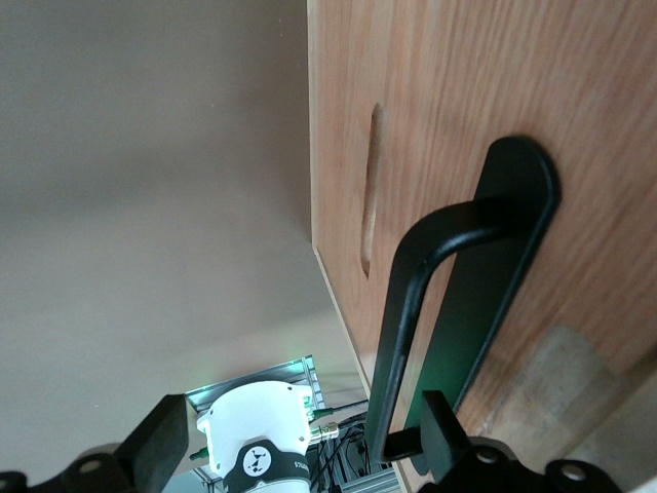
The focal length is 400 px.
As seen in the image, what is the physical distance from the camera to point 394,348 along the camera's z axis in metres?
0.143

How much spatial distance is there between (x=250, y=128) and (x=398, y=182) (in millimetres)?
198

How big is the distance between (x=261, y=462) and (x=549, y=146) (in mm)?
551

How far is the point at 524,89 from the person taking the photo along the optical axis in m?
0.108

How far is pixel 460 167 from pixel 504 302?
5.1 centimetres

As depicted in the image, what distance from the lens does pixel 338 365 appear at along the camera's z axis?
0.658 m

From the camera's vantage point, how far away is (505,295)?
126 millimetres

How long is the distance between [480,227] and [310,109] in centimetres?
27.6

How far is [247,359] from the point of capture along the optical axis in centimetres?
57.8

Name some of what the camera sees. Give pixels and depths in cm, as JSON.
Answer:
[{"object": "black bar handle", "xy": [401, 298], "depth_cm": 12.7}, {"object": "top drawer", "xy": [462, 113], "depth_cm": 13.8}]

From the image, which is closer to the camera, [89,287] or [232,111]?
[232,111]

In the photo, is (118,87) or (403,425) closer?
(403,425)

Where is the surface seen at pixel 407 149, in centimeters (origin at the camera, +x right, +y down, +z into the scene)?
(3.5, -4.8, 18.6)

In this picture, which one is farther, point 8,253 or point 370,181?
point 8,253

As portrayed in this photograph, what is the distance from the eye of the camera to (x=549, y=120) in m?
0.102

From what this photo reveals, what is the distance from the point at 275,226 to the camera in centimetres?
43.1

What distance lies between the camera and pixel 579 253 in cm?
10.0

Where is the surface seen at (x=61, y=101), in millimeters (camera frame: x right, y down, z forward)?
(-202, -113, 296)
